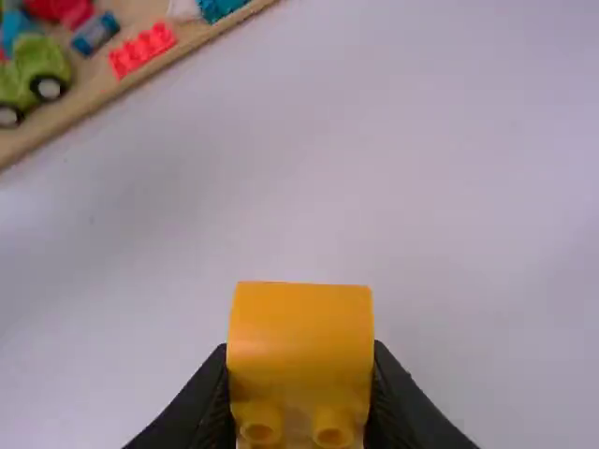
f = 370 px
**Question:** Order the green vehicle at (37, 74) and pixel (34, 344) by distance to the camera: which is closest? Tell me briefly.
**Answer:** Pixel (34, 344), by the look of it.

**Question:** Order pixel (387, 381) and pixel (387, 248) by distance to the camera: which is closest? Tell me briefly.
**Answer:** Pixel (387, 381), by the look of it.

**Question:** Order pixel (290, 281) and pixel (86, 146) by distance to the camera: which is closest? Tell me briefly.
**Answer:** Pixel (290, 281), by the look of it.

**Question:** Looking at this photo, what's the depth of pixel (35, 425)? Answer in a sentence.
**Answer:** Its depth is about 0.257 m.

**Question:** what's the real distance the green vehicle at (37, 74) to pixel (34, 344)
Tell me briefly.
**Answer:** Estimated: 0.238 m.

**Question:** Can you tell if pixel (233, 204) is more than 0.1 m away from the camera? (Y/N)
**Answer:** Y

